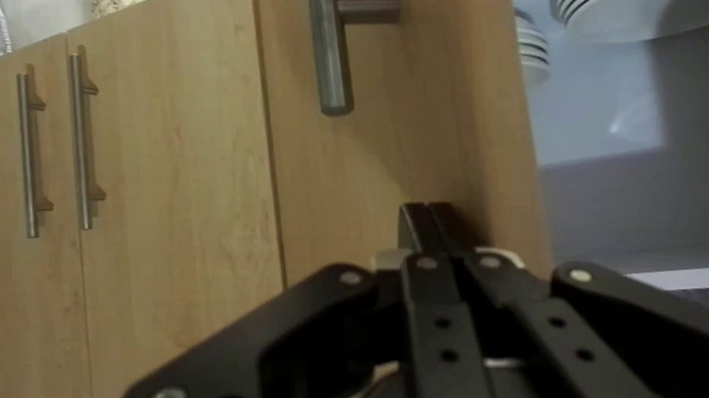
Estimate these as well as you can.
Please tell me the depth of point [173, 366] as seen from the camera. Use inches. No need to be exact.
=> 4 inches
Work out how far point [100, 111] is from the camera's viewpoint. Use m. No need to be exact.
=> 0.65 metres
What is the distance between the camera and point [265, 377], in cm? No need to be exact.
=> 10 centimetres
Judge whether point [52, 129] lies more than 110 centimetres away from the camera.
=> No
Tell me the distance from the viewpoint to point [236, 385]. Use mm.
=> 89 millimetres
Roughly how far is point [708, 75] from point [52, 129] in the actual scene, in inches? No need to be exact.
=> 31 inches
